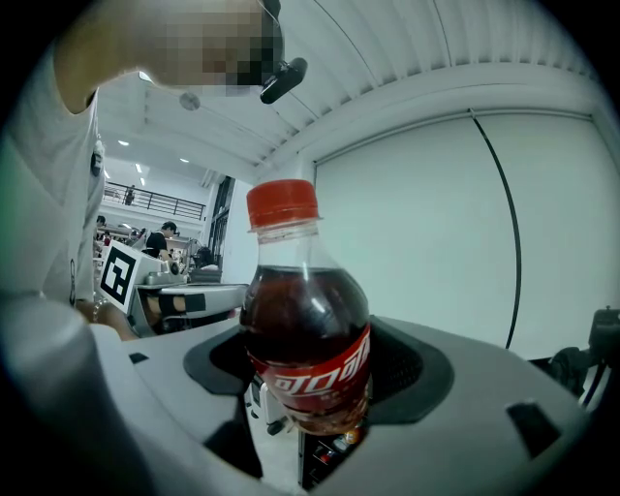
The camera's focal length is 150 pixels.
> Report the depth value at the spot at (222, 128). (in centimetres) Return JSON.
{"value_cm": 137.5}
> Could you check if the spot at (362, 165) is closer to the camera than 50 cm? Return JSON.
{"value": false}
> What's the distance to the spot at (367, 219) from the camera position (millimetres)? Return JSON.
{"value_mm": 1201}
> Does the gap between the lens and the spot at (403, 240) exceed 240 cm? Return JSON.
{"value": false}
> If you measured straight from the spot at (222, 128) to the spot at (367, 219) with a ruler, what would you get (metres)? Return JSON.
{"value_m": 2.040}
